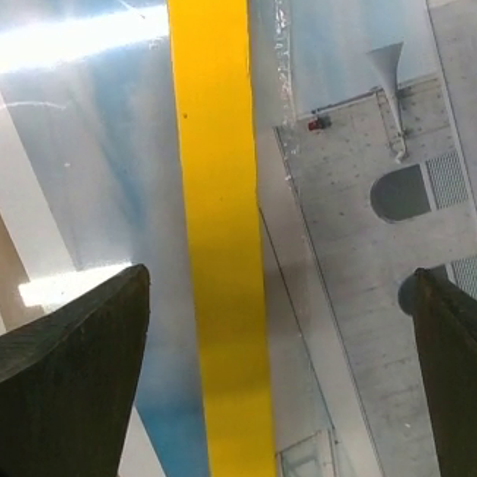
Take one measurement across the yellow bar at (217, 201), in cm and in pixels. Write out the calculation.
Actual size ≈ 2.0 cm
Edges: (185, 203), (258, 199)
Size in pixels = √((258 − 185)² + (203 − 199)²) = 73 px
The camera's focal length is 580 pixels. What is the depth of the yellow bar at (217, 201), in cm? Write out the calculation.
Distance = focal length × actual size / size in pixels = 580 × 2.0 / 73 = 15.9 cm
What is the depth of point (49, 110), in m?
0.172
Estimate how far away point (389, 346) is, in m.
0.196
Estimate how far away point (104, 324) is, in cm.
11.4
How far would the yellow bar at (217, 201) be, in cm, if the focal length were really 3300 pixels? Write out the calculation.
Distance = focal length × actual size / size in pixels = 3300 × 2.0 / 73 = 90.4 cm
